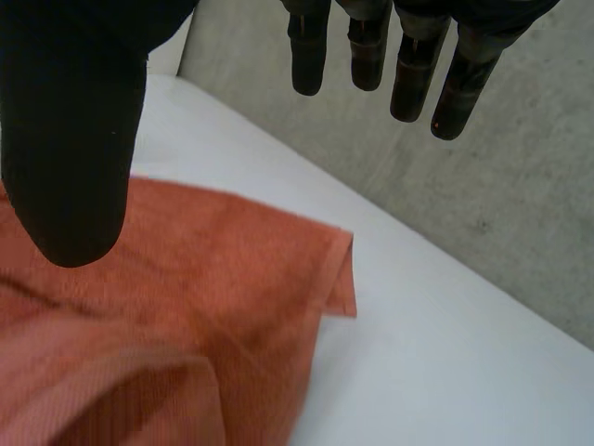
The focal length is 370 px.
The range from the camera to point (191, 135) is 62 centimeters.
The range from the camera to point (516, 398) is 39 centimeters.
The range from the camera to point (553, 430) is 38 centimeters.
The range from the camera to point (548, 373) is 46 centimeters.
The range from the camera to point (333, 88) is 72 centimeters.
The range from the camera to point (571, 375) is 48 centimeters.
